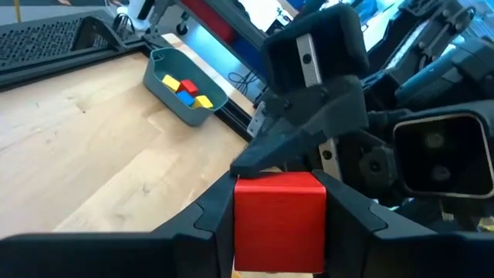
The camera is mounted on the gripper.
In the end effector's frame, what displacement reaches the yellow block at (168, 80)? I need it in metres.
left by 0.162 meters; up by 0.004 meters; forward by 0.380 meters
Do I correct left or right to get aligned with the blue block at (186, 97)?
left
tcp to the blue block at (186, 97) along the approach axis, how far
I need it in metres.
roughly 0.376 meters
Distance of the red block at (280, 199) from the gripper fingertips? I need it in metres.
roughly 0.032 meters
